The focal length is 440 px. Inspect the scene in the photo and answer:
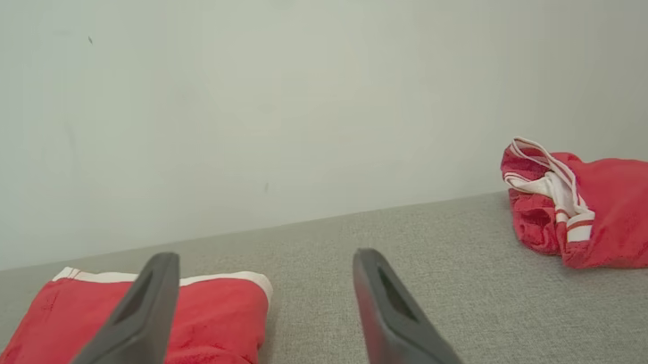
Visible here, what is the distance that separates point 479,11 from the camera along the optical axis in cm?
58.3

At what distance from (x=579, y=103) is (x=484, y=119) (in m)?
0.118

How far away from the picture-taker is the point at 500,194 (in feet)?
1.595

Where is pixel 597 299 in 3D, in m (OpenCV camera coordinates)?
(0.169, 0.073, 0.278)

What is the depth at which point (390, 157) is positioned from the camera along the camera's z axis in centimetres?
63.2

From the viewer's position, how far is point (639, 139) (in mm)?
622

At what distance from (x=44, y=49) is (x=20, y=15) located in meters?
0.049

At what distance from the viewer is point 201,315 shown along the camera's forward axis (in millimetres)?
240

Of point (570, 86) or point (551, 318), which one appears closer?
point (551, 318)

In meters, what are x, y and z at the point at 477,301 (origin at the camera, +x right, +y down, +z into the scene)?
(0.101, 0.079, 0.292)

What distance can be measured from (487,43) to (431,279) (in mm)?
381

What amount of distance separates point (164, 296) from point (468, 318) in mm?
234

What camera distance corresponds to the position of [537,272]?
31.4 cm

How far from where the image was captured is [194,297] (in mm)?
259

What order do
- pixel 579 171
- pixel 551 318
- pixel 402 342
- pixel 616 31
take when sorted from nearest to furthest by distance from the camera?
pixel 402 342 → pixel 551 318 → pixel 579 171 → pixel 616 31

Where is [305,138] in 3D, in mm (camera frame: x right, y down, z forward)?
(-27, -59, 626)

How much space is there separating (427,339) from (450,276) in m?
0.255

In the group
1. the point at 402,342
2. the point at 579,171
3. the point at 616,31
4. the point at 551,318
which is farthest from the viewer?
the point at 616,31

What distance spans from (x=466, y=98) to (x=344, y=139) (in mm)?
163

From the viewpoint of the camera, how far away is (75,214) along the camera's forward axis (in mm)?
656

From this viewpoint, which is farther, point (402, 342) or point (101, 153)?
point (101, 153)

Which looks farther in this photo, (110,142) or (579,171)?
(110,142)

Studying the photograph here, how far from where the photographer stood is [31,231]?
0.663 meters
